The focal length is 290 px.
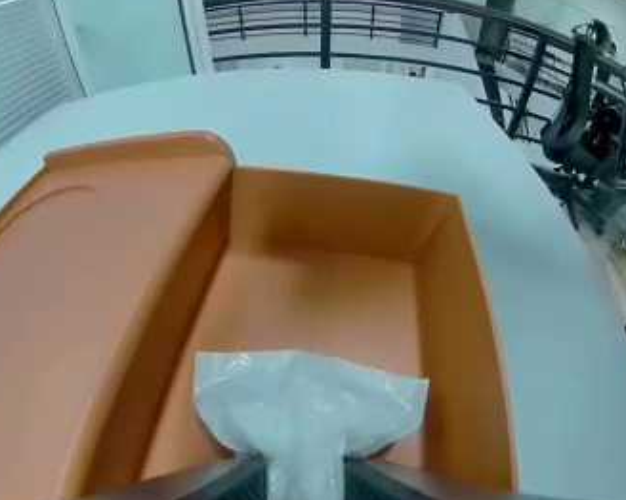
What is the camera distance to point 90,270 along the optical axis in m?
0.103

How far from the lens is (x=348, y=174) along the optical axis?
26.2 cm

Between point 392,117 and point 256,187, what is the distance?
282 mm

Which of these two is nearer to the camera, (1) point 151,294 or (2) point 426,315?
(1) point 151,294

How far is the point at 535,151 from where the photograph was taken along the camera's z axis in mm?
1970

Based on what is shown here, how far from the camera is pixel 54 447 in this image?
0.054 metres

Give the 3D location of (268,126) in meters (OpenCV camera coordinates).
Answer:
(-0.053, -0.149, 0.342)

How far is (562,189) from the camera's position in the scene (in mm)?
1606

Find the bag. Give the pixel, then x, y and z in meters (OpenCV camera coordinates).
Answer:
[310,462], at (-0.001, 0.081, 0.091)

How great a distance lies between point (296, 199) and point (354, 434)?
0.130 meters

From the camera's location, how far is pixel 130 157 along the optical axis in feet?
0.516

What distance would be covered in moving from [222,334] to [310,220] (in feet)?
0.284

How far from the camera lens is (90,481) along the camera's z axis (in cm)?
5.5

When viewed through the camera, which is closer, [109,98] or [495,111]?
[109,98]

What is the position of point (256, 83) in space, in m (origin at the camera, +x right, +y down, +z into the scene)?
(-0.099, -0.306, 0.501)

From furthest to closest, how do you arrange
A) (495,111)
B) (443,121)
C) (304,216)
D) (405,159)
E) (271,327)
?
(495,111) → (443,121) → (405,159) → (304,216) → (271,327)

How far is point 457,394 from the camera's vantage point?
103 mm

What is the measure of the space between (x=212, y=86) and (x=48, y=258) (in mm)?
503
